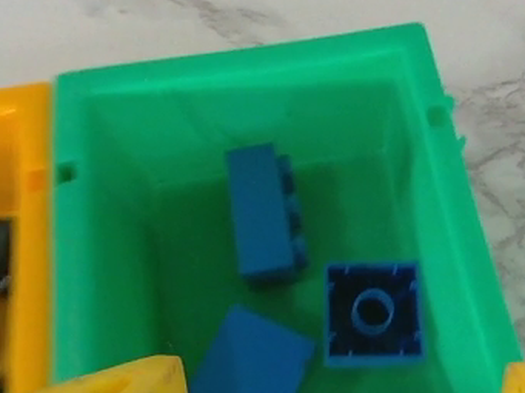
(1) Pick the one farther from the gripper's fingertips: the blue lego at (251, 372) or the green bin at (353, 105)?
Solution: The green bin
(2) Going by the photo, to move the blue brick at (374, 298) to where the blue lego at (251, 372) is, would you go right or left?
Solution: Left
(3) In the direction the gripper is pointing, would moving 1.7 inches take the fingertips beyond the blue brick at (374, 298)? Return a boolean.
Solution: False
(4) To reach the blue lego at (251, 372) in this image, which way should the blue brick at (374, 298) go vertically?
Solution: Down
